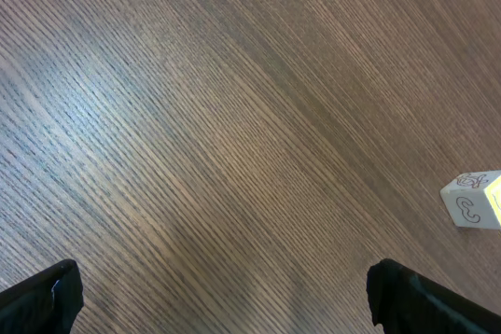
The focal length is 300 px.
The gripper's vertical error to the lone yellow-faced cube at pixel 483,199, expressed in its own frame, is 3.1 centimeters down.
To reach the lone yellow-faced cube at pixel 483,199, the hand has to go right.
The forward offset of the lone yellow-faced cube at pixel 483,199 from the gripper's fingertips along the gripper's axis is 9.6 centimeters.
